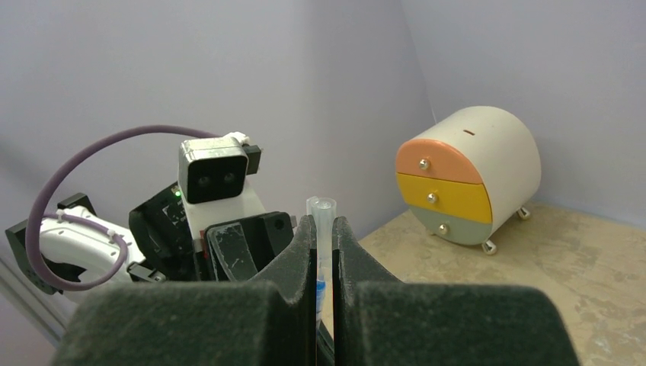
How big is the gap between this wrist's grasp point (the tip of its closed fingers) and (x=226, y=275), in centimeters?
9.5

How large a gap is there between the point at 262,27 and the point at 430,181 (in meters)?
0.493

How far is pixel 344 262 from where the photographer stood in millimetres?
90

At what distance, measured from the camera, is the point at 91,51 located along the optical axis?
2.019ft

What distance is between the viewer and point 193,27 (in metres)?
0.672

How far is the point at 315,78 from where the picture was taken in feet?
2.601

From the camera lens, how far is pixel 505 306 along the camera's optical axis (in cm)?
3.3

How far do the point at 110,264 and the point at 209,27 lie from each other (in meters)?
0.528

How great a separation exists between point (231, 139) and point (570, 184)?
2.314 ft

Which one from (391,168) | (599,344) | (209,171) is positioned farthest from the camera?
(391,168)

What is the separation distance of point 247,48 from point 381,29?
1.135ft

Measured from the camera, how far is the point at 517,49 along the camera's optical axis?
2.074ft

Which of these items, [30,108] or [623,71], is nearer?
[623,71]

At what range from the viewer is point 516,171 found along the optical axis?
23.28 inches

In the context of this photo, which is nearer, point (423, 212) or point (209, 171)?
point (209, 171)

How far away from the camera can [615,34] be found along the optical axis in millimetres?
488

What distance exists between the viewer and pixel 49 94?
0.604 m

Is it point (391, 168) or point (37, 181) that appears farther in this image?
point (391, 168)

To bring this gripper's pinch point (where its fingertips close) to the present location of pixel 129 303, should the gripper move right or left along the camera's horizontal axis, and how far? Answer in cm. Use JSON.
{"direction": "left", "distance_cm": 1.9}

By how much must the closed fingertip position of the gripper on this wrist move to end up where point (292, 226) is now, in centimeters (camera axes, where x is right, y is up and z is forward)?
(-2.8, -1.6, 11.4)

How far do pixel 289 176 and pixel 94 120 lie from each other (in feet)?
1.376

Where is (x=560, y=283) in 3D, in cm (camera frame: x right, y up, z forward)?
(37.6, -15.5, 52.8)

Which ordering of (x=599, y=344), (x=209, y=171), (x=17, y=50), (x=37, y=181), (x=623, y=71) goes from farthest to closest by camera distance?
(x=37, y=181)
(x=17, y=50)
(x=623, y=71)
(x=599, y=344)
(x=209, y=171)

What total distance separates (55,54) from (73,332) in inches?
30.82

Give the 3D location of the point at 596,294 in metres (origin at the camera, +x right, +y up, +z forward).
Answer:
(0.401, -0.161, 0.486)

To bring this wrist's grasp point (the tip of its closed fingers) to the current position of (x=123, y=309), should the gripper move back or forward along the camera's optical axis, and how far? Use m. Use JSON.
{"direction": "back", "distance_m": 0.117}

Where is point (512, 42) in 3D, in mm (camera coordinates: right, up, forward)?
(358, 283, 635)
